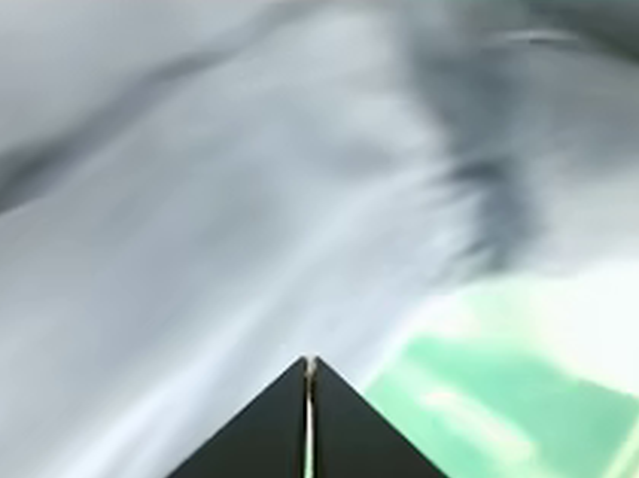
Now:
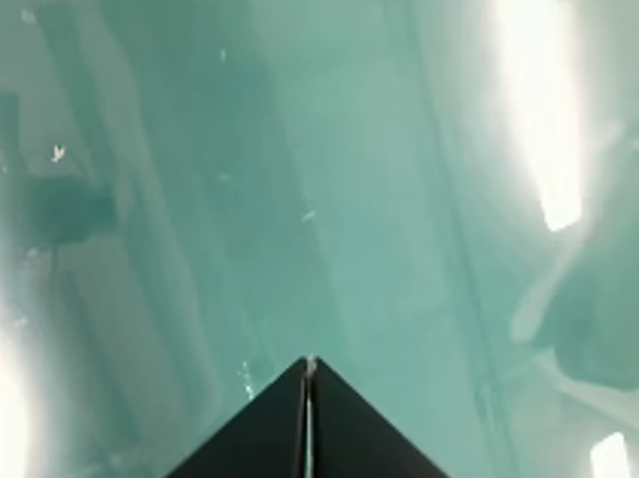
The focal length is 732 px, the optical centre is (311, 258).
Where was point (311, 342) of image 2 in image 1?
out of view
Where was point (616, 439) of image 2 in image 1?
out of view
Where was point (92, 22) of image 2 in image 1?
out of view
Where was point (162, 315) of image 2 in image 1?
out of view
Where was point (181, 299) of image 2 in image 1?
out of view
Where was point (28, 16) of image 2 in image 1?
out of view
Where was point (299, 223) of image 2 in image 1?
out of view
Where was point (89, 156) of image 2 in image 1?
out of view
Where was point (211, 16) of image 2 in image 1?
out of view
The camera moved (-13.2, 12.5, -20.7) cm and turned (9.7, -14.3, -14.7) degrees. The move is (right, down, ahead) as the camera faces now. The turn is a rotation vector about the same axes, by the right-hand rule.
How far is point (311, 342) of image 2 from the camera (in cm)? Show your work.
Match in image 1: out of view, so can't triangulate
Depth ≈ 42.6 cm
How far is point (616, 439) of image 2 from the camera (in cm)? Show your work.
Match in image 1: out of view, so can't triangulate
Depth ≈ 53.4 cm
